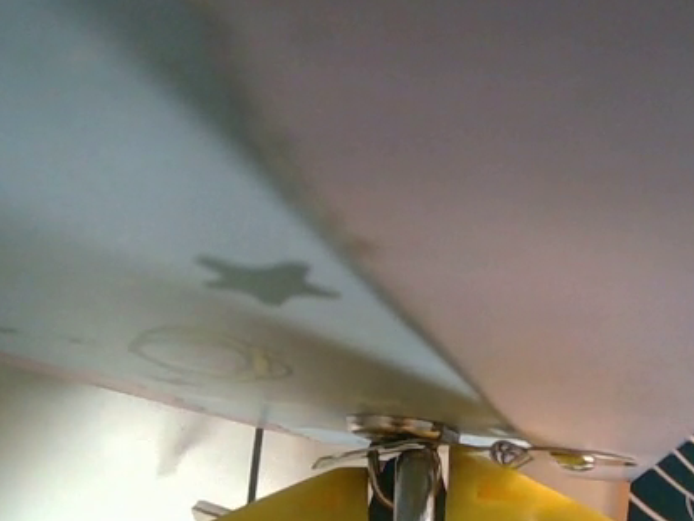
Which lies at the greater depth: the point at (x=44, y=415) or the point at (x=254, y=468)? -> The point at (x=254, y=468)
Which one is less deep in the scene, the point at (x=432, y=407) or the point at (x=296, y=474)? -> The point at (x=432, y=407)
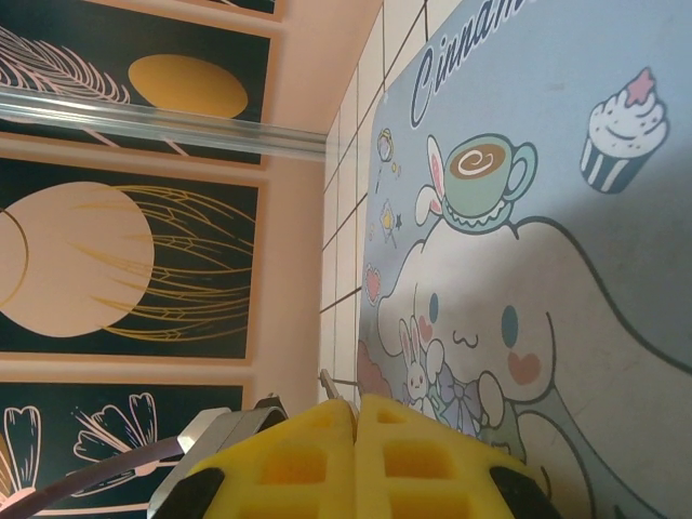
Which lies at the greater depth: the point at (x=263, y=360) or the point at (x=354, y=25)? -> The point at (x=263, y=360)
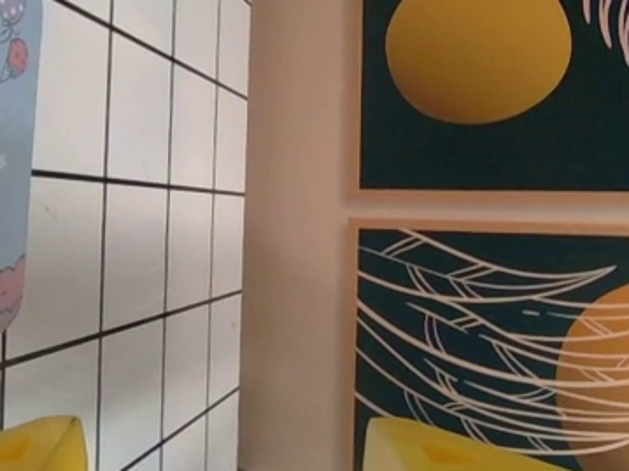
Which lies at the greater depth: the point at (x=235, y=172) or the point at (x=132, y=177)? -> The point at (x=235, y=172)
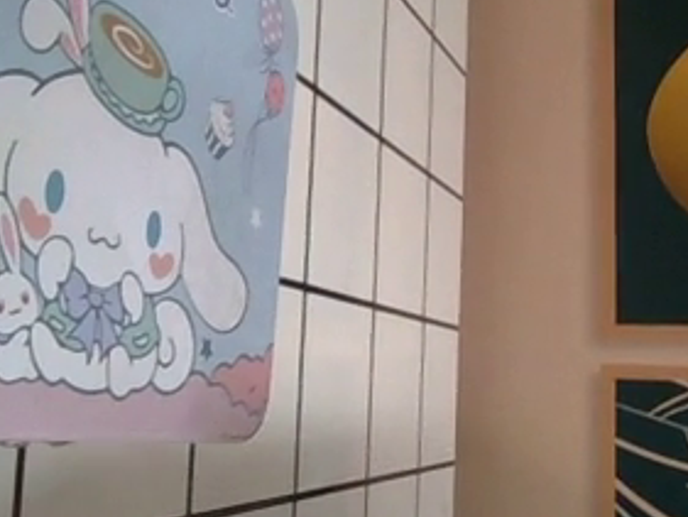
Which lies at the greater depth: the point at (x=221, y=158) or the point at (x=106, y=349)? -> The point at (x=221, y=158)
